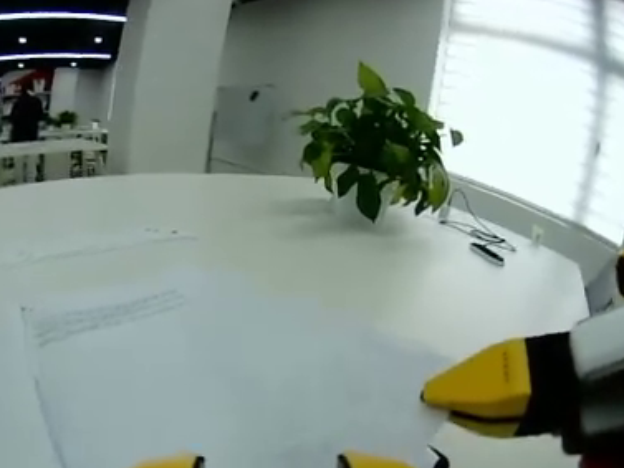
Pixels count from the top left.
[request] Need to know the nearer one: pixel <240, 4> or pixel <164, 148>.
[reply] pixel <164, 148>
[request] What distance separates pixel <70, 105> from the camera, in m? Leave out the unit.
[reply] 5.36
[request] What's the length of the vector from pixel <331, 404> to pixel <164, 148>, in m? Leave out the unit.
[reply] 2.83
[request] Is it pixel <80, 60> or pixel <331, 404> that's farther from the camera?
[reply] pixel <80, 60>
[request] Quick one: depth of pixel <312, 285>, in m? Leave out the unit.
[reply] 0.42
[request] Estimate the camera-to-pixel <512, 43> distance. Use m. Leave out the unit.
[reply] 1.87
